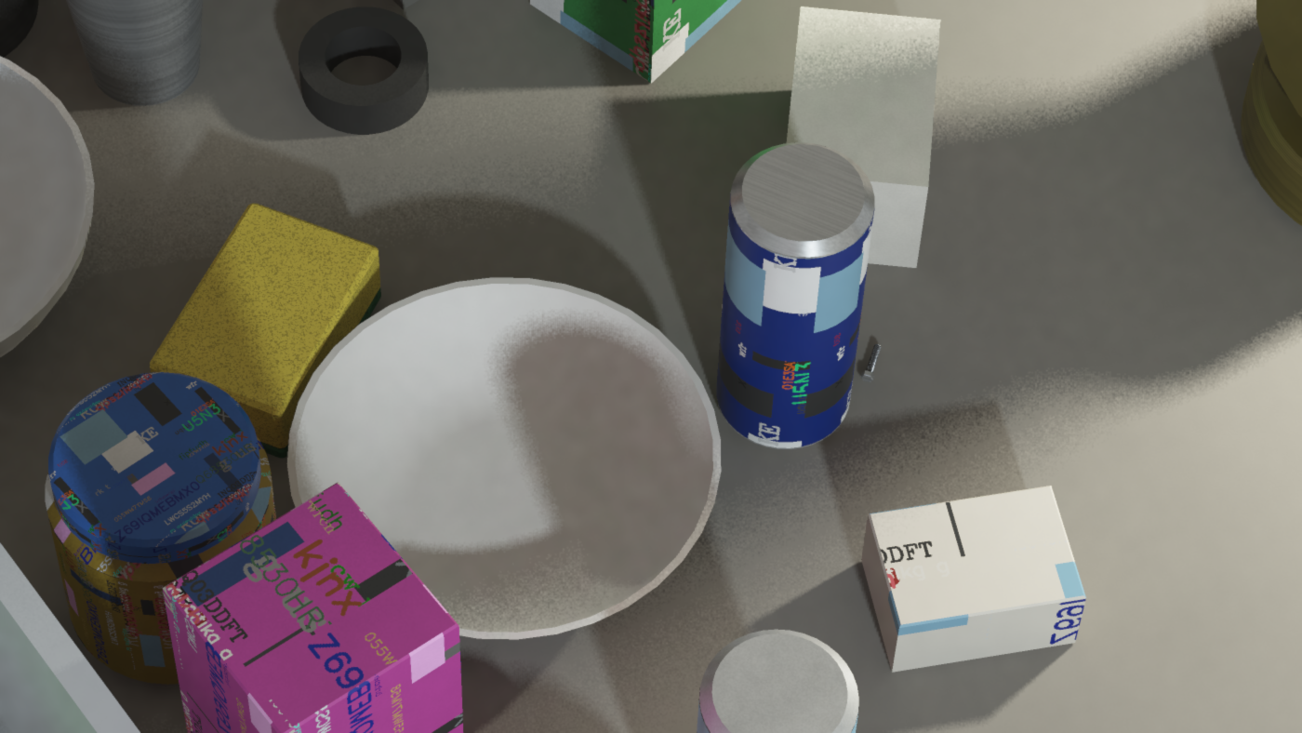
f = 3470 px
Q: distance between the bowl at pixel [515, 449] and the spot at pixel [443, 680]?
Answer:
I get 0.26 meters.
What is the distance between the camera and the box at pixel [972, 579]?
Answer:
Depth: 1.29 meters.
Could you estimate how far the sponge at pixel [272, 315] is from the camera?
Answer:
Looks like 1.36 meters.
